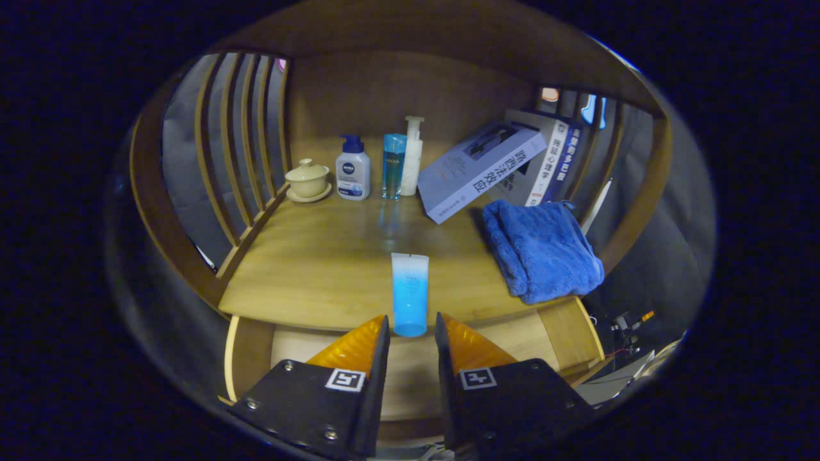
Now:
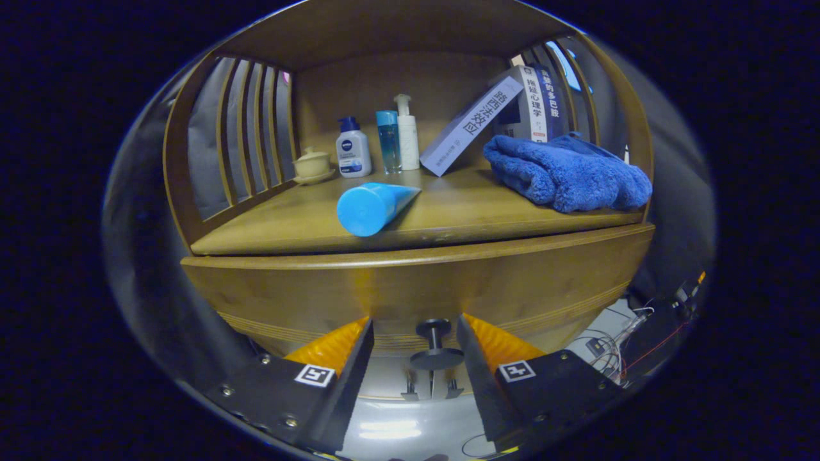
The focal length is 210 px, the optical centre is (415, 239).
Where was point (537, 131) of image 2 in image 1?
[536, 192]
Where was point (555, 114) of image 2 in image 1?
[560, 178]
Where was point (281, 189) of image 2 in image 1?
[275, 206]
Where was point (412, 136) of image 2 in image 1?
[416, 163]
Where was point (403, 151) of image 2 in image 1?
[404, 178]
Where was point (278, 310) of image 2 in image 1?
hidden
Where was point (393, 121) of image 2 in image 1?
[401, 149]
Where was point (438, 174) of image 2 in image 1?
[438, 222]
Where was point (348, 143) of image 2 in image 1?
[350, 167]
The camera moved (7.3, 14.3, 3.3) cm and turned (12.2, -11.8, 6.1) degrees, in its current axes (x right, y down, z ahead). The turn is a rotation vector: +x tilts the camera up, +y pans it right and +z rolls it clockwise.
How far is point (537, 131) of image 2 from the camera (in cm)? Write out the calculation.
In image 1: (536, 192)
Lens distortion: too large to triangulate
Depth by eye ≈ 25.5 cm
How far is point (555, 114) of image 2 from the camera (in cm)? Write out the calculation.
In image 1: (560, 178)
Lens distortion: too large to triangulate
Depth by eye ≈ 22.9 cm
